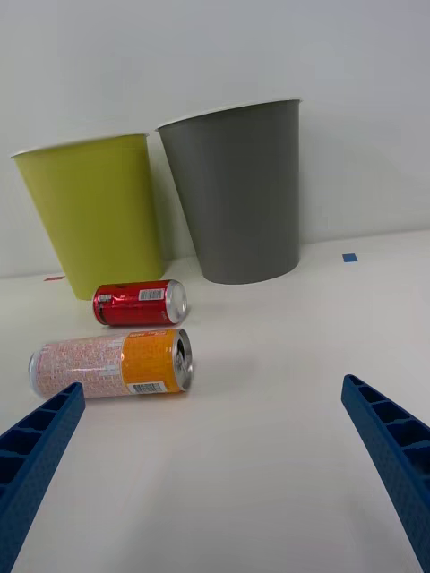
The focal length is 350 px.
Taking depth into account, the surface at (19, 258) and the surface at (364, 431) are 79.2 cm apart.
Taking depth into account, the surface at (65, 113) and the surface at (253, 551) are 66.7 cm apart.
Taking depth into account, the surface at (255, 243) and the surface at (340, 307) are 14.9 cm apart.
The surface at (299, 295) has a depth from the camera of 43.8 cm.
